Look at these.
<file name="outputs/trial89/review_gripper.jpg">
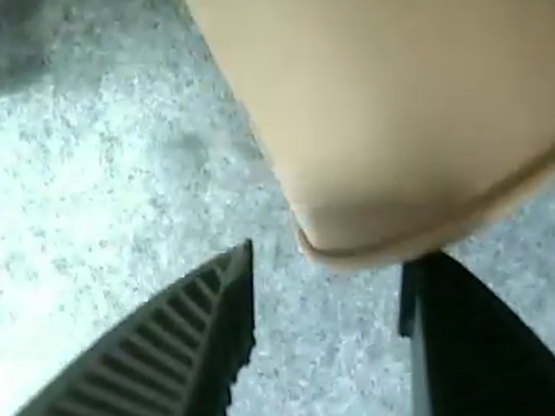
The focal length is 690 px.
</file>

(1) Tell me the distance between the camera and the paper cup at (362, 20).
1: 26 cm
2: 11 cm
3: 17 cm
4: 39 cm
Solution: 2
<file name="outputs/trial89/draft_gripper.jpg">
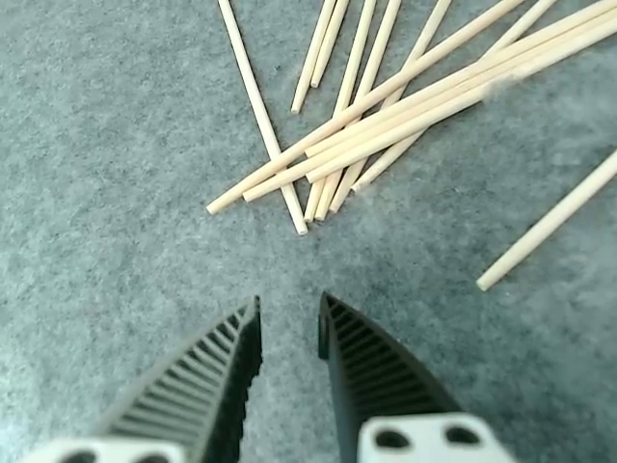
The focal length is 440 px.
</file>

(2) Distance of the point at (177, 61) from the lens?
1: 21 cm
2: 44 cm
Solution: 1
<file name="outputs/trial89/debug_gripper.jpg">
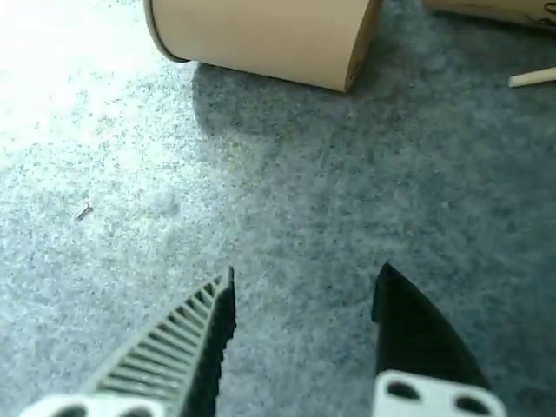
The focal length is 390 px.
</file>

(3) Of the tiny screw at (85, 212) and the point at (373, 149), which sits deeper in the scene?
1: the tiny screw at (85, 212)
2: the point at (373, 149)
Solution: 1
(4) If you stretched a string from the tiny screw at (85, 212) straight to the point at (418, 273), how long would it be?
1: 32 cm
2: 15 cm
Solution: 2
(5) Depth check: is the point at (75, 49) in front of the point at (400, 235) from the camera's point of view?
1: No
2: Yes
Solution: 1
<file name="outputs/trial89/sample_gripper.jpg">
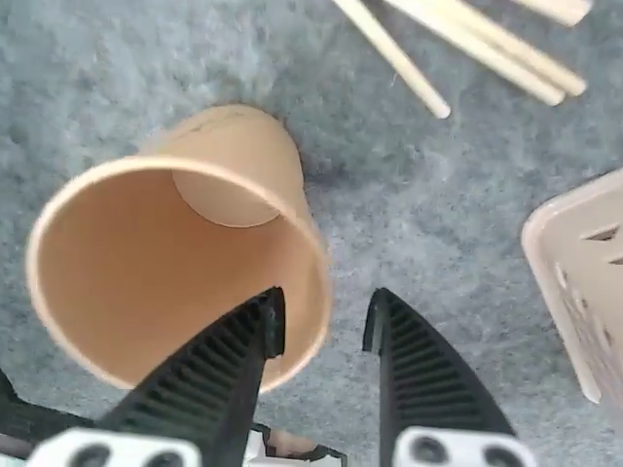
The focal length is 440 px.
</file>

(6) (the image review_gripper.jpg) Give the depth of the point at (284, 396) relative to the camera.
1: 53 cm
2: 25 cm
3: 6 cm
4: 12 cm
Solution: 2
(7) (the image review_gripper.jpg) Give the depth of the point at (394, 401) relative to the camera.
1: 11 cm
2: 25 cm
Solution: 2
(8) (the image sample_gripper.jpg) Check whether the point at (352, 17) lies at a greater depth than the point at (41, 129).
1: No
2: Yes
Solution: 1
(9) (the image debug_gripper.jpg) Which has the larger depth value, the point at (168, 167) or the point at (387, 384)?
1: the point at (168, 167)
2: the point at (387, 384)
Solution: 1
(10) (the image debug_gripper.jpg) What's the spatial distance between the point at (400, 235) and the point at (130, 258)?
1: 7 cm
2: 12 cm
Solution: 2
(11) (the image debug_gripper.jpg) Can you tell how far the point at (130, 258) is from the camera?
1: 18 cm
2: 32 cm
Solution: 1
